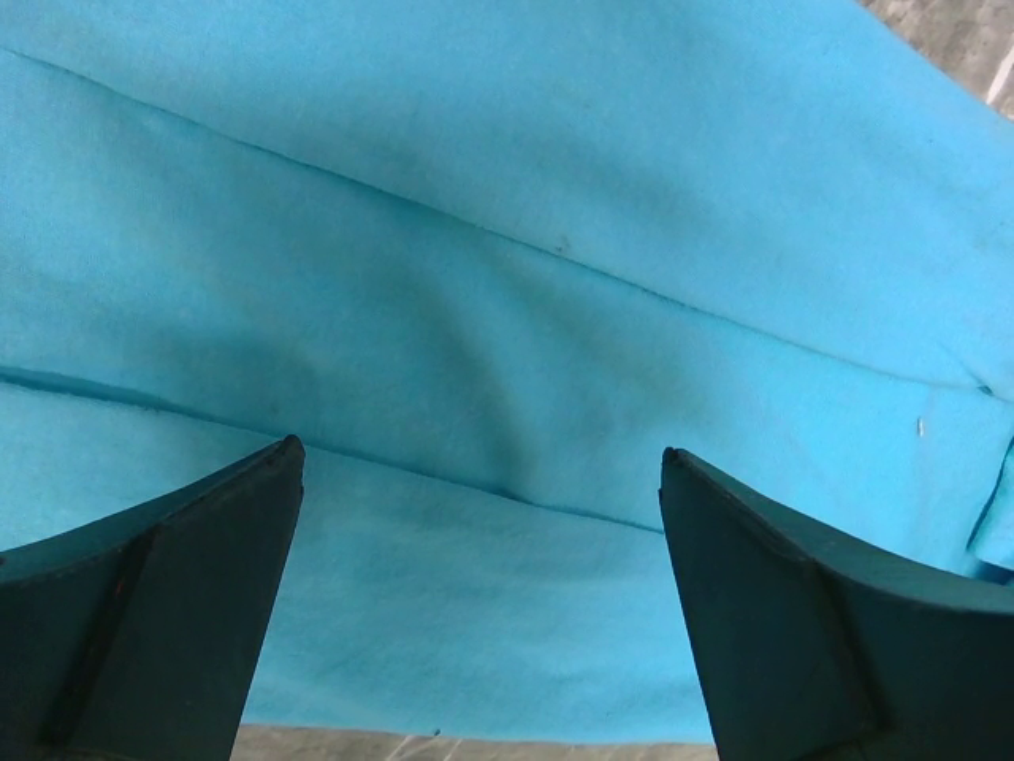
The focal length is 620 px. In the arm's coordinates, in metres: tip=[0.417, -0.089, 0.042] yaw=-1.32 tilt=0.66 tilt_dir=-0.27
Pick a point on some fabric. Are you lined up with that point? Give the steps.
Fabric: pixel (501, 252)
Going straight down, the gripper lands at: (449, 418)
Gap right in the picture ≈ 0.015 m
Gap up in the picture ≈ 0.045 m
Picture right, in the arm's axes = (cos(yaw), sin(yaw)) = (cos(-1.32), sin(-1.32)) = (0.248, -0.969)
Picture up, in the arm's axes = (-sin(yaw), cos(yaw)) = (0.969, 0.248)
Move = gap right * picture right + gap up * picture up = 0.015 * (0.248, -0.969) + 0.045 * (0.969, 0.248) = (0.047, -0.003) m
Target = tip + move = (0.417, -0.089) + (0.047, -0.003) = (0.464, -0.092) m
Distance to move = sqrt(0.047^2 + (-0.003)^2) = 0.047 m
Lined up (within 0.02 m)? 0.047 >= 0.02, so no
